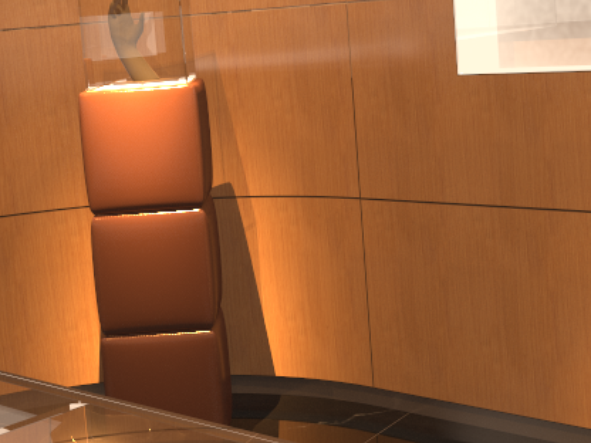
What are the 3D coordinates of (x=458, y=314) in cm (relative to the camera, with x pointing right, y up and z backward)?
(66, -37, -514)

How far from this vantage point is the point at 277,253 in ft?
18.6

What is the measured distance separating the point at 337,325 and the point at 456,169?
3.23 ft

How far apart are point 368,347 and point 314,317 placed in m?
0.30

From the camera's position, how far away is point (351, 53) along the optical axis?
5.28 metres

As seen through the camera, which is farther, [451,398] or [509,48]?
[451,398]

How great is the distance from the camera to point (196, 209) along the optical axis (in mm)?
4942

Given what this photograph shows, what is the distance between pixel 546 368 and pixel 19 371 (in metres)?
2.39

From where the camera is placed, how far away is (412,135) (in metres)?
5.14

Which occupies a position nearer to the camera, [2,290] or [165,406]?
[165,406]

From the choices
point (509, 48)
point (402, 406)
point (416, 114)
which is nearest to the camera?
point (509, 48)

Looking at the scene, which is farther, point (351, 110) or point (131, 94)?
point (351, 110)

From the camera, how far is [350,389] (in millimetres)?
5676

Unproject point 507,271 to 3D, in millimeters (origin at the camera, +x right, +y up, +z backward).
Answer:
(824, -194, -4944)

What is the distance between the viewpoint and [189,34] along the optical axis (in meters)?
5.10

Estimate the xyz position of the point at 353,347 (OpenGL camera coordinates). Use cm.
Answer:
(25, -55, -556)

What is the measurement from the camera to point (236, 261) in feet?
18.9

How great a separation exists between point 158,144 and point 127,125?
0.14 m

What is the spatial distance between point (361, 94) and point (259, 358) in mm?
1350

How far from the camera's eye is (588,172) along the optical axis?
15.2 ft

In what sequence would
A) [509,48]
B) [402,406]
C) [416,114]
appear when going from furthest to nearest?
[402,406]
[416,114]
[509,48]

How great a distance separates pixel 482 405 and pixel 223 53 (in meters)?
1.89

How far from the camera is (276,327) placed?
18.9 ft
